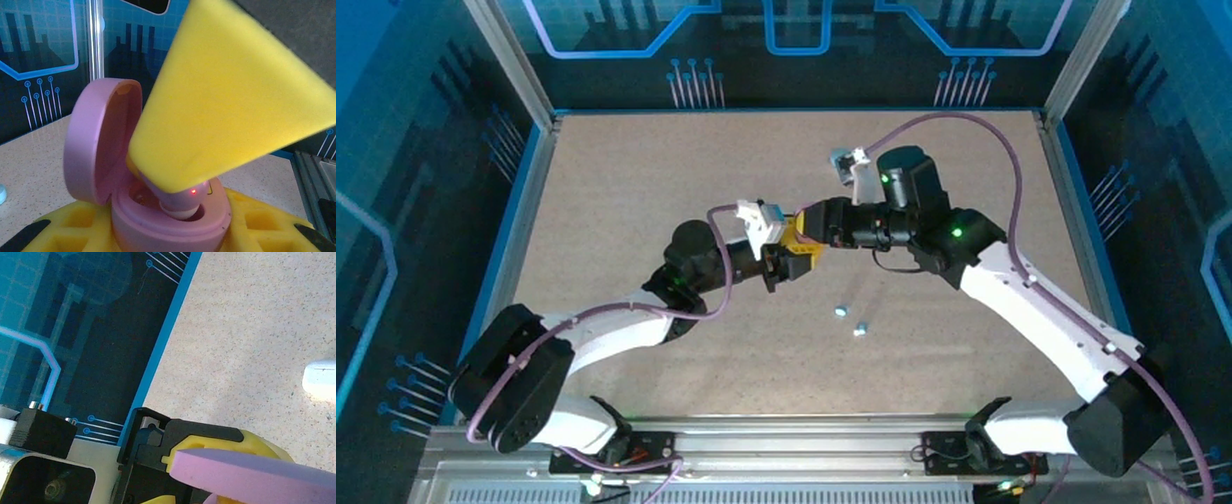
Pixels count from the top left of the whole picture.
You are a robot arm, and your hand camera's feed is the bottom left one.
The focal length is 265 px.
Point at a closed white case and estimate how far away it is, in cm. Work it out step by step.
Location: (327, 379)
Edges: (328, 359), (328, 399)
Size in the image = 399 − 359 = 40 px
True size ≈ 5.1 cm
Depth = focal length × true size / size in the image = 265 × 5.1 / 40 = 33.8 cm
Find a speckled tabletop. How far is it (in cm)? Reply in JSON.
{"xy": [265, 327], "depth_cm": 44.9}
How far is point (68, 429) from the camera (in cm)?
11.5
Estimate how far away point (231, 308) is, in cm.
52.8
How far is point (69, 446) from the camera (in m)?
0.12
